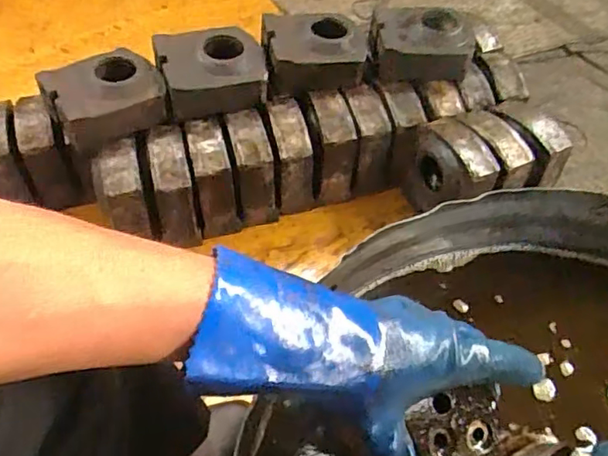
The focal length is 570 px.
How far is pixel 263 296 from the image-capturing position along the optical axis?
331mm

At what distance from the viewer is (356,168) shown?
3.471 ft

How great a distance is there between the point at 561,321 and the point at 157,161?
2.171 ft

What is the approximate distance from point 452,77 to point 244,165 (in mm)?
444

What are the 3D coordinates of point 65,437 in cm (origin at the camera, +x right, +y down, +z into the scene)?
(-16.4, 14.5, 39.1)

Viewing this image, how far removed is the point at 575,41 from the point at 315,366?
5.134 ft

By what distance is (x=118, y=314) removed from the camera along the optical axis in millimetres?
294

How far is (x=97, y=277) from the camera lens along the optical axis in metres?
0.290

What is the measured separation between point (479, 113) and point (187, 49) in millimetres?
552

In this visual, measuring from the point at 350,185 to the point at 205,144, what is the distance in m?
0.292

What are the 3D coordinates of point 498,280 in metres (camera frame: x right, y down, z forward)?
(0.206, 0.056, 0.601)

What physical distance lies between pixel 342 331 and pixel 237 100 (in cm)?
74.3

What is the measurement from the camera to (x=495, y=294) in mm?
592

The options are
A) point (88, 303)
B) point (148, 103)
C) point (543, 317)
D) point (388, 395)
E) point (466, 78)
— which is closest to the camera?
point (88, 303)

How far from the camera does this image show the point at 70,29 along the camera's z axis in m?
1.505

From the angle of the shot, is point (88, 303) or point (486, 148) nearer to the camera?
point (88, 303)

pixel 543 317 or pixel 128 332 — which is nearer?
pixel 128 332

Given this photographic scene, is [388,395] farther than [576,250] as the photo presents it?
No

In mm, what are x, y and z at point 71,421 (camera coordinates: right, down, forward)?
(-161, 134, 393)

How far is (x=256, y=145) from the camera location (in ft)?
3.258

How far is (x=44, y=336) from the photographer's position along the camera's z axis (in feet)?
0.915

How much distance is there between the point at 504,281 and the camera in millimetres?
602

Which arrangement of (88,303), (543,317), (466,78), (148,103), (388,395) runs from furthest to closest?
(466,78)
(148,103)
(543,317)
(388,395)
(88,303)
